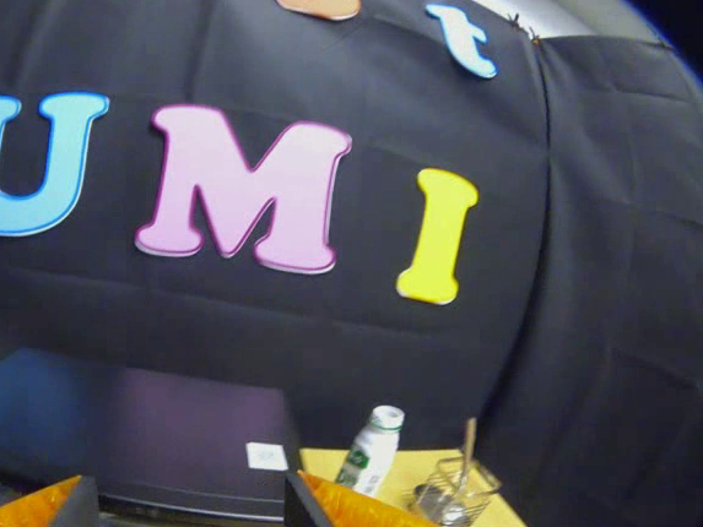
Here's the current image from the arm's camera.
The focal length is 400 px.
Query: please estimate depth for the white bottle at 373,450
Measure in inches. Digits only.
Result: 17.4
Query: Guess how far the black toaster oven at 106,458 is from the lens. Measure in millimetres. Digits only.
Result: 201
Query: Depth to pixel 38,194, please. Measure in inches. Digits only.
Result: 20.0
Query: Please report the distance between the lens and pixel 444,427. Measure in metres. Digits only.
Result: 0.902
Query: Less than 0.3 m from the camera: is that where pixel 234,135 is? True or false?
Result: False.
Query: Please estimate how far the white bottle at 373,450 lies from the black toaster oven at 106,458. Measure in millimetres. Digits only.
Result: 328
